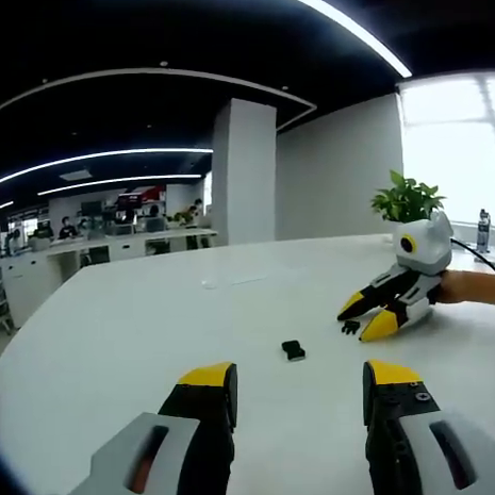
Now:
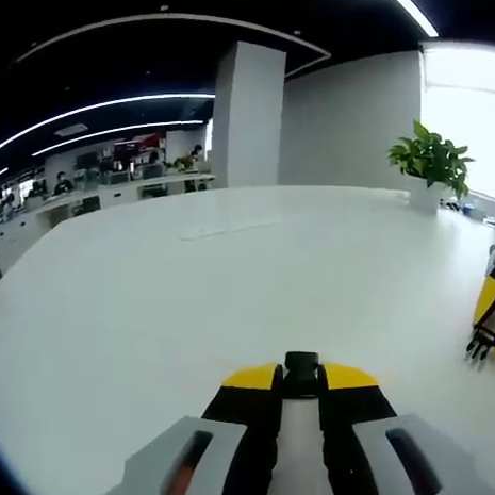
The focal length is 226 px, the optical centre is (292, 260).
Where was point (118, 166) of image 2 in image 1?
[121, 216]
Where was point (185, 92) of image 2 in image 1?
[184, 146]
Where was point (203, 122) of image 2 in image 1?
[202, 176]
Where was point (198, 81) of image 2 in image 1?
[196, 136]
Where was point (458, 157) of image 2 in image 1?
[431, 197]
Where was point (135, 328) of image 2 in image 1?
[189, 340]
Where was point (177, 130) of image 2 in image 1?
[176, 183]
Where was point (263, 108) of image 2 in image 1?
[257, 163]
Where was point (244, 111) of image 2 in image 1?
[240, 167]
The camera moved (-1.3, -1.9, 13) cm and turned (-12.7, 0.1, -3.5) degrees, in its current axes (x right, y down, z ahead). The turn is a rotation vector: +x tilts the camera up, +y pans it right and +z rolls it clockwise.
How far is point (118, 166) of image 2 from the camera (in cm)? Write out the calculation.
In image 1: (121, 216)
Lens distortion: too large to triangulate
Estimated depth: about 335.7 cm
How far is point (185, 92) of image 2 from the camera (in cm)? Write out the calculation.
In image 1: (184, 146)
Lens distortion: too large to triangulate
Estimated depth: about 314.5 cm
